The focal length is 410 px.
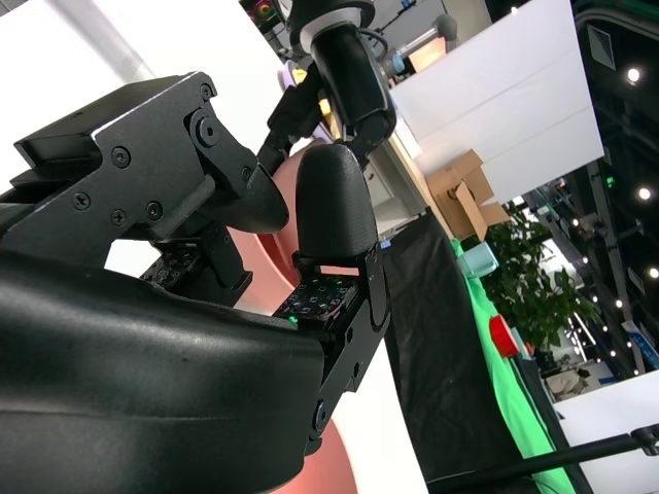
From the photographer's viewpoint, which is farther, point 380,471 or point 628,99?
point 628,99

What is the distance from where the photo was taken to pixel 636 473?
4.874 feet

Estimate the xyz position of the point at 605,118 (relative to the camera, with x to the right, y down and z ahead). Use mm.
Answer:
(2820, -1346, 4137)

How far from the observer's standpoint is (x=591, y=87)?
13.435 feet

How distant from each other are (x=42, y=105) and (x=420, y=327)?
0.92 m

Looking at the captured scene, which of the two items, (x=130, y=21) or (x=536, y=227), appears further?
(x=536, y=227)

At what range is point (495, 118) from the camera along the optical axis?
2.21 meters

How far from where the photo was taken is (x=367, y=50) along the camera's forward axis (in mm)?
299

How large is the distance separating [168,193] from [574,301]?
13.594 ft

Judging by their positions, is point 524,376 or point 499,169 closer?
point 524,376

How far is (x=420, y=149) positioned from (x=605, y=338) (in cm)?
410.6

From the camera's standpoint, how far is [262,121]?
21.72 inches

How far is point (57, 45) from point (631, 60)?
4.40m

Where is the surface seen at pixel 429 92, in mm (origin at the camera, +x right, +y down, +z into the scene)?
(506, -816, 2099)

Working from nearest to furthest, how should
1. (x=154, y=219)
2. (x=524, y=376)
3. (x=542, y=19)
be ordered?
1. (x=154, y=219)
2. (x=524, y=376)
3. (x=542, y=19)

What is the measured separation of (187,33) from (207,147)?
0.49 metres

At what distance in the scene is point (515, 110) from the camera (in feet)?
7.19

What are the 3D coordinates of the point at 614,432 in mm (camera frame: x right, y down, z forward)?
(1133, 738, 1612)

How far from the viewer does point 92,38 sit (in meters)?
0.32

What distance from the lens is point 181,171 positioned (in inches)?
3.26

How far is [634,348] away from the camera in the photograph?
4.60 metres

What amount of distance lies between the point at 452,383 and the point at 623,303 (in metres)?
4.96

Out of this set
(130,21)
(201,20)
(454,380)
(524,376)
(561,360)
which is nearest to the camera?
(130,21)
